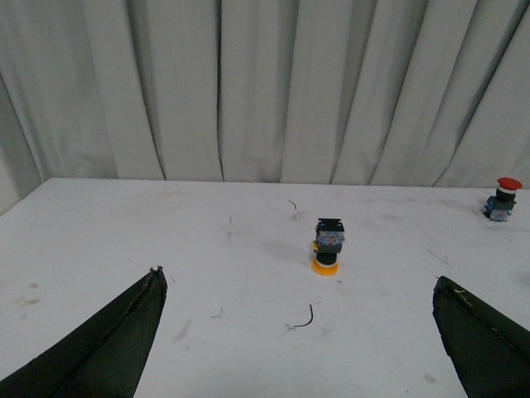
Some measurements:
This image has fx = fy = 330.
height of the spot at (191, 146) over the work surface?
8.6cm.
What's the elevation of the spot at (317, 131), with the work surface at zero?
12.6cm.
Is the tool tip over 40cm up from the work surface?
No.
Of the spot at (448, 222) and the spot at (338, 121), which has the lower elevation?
The spot at (448, 222).
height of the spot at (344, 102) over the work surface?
18.1cm.
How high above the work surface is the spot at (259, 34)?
28.7cm.
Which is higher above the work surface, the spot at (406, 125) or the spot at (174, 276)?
The spot at (406, 125).
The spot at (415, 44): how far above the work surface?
28.2cm.
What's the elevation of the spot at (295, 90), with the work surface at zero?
20.3cm.
